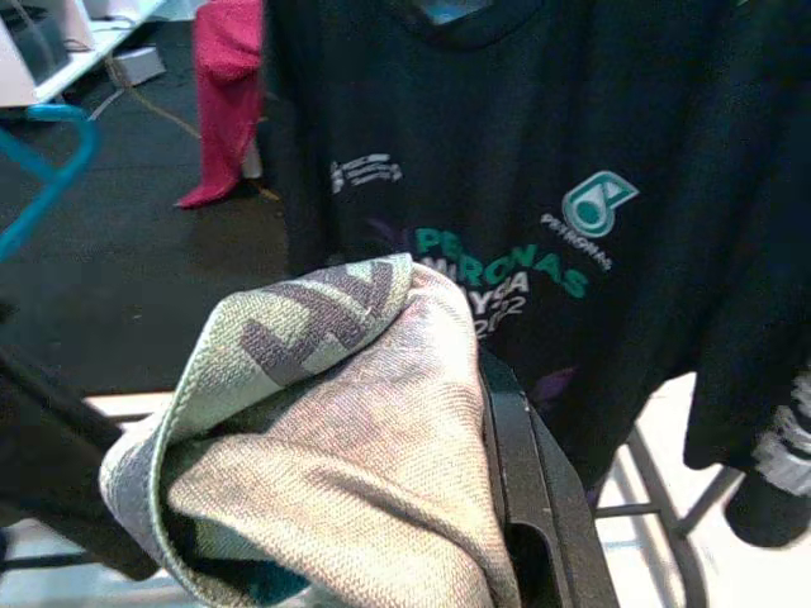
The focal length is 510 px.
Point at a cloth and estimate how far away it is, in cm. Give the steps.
Pixel: (313, 450)
Edges: (102, 490), (481, 426)
Apparent span = √((481 - 102)² + (490 - 426)²) = 384 px
Real span ≈ 5.7 cm
Distance from the camera = focal length × real span / apparent span = 510 × 5.7 / 384 = 7.6 cm
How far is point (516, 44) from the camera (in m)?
0.27
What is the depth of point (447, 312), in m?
0.09
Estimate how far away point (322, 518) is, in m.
0.06
